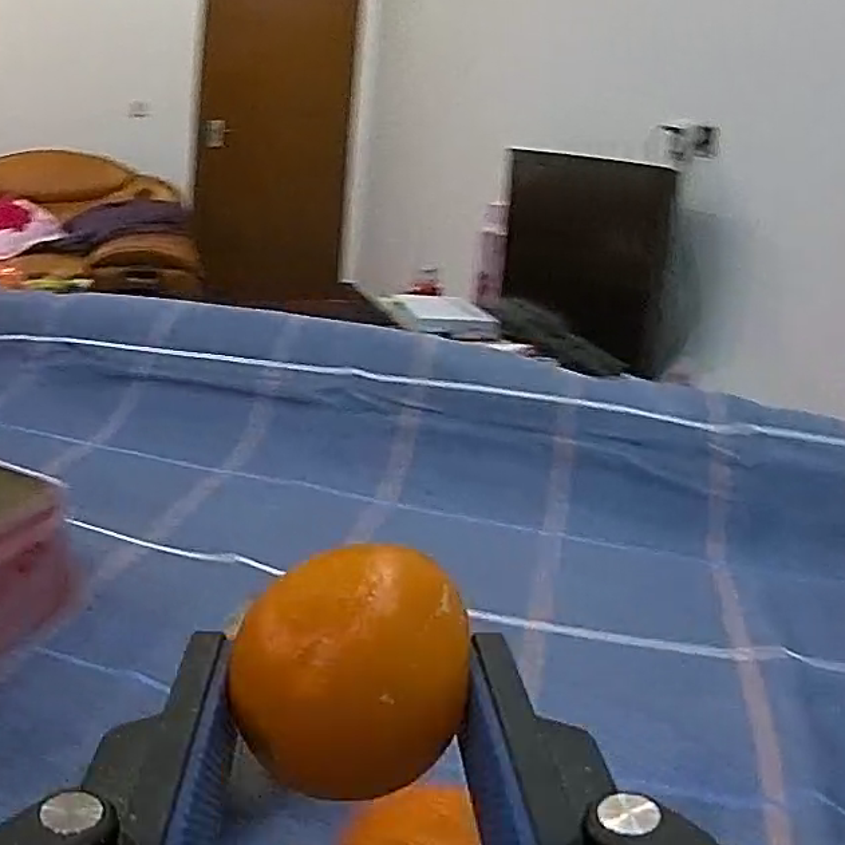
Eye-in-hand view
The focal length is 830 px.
The blue checked cloth @ (x=683, y=539) — depth (centimetres)? -> 40.2
For my lab report, what is the width of the orange @ (x=348, y=659) (centimetres)? -> 3.2
Give me the depth of the orange @ (x=348, y=659). In centimetres, please. -> 10.2
